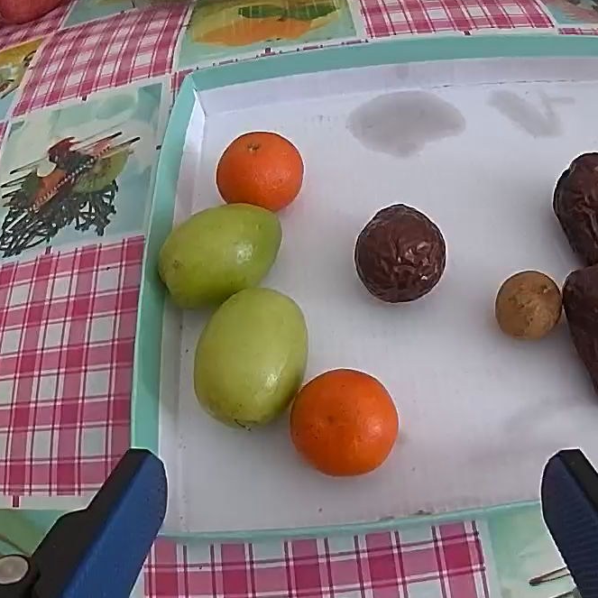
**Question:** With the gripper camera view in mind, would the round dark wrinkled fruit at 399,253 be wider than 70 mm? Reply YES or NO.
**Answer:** NO

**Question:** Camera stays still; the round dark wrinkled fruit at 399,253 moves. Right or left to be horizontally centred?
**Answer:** left

